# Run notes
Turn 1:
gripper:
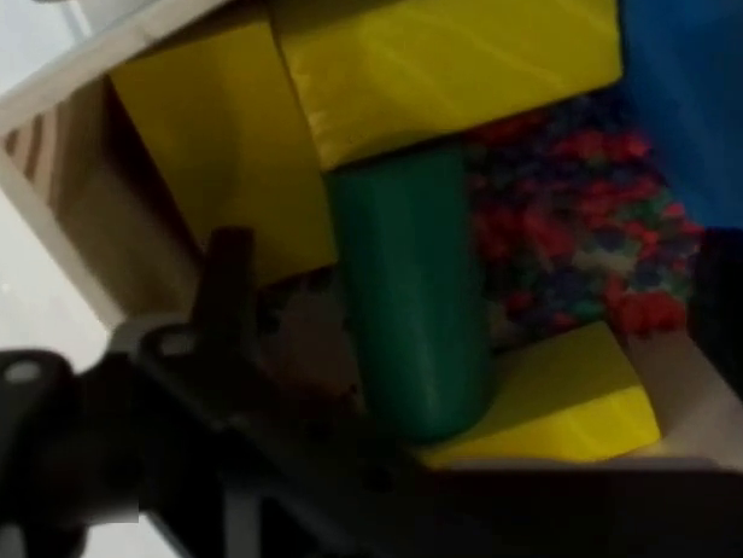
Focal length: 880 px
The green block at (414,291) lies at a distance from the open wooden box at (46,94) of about 8.2cm.
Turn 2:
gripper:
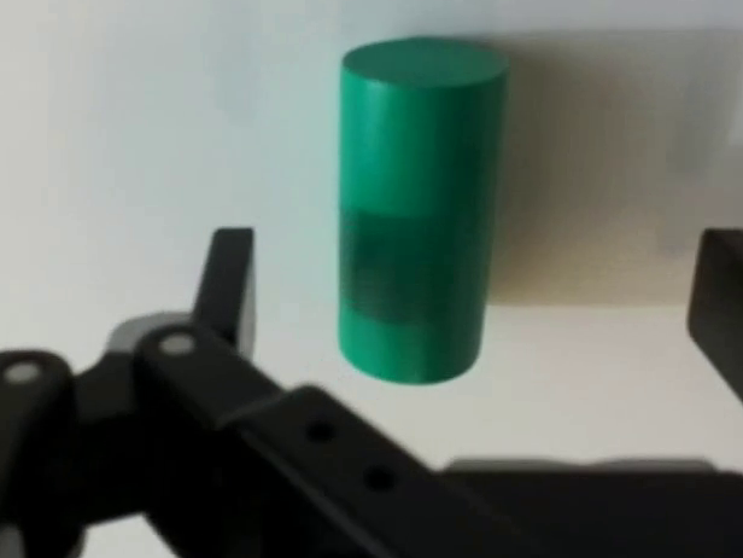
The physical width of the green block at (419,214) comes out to 2.8cm.
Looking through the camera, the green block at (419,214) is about 15.1cm away.
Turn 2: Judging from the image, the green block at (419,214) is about 6.4cm long.
